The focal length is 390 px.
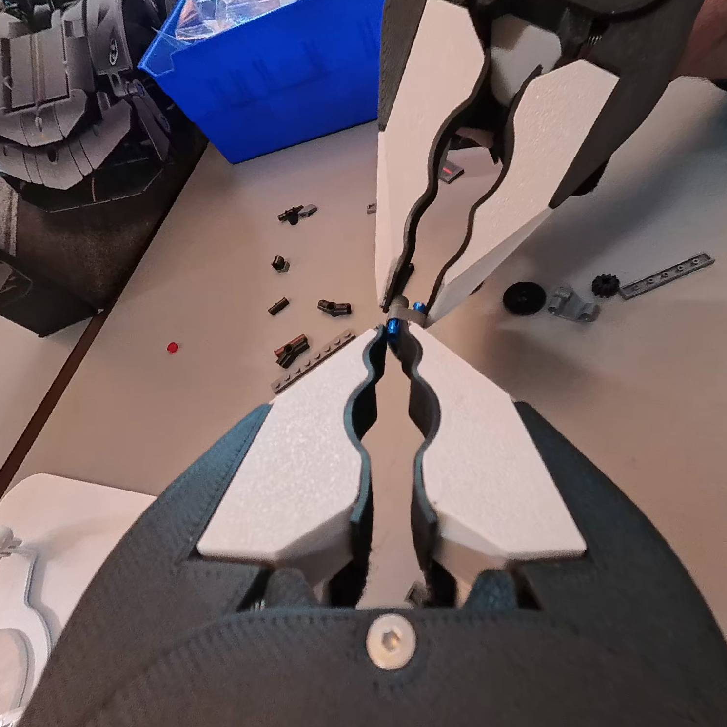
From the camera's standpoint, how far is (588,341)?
0.663 feet

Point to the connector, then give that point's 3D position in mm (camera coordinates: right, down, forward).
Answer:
(402,304), at (17, -24, 159)

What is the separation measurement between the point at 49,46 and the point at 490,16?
37.8cm

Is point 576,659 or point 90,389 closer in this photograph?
point 576,659

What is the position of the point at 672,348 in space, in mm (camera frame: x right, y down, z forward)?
(155, -7, 184)

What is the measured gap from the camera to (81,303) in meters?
0.371

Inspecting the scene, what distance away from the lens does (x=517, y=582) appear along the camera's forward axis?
5.8 cm

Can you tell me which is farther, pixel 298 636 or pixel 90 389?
pixel 90 389

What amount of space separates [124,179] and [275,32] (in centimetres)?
19.3

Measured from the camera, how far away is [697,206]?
0.215 meters

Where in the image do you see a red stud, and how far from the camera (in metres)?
[172, 346], 0.319 metres

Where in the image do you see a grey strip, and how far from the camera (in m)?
[666,276], 0.199 m

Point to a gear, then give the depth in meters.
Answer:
(603, 283), 0.210 meters

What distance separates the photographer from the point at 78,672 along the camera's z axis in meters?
0.053

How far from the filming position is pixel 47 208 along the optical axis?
340 mm

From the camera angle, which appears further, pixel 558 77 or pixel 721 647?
pixel 558 77

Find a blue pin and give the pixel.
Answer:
(393, 331)

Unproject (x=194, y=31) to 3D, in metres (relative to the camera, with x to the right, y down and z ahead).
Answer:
(-0.130, -0.258, 0.323)

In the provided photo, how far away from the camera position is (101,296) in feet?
1.250

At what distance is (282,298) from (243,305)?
34 mm

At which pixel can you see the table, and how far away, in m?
(636, 407), 0.178 m

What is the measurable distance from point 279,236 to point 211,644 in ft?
1.083

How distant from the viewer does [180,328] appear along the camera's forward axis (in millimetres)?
332
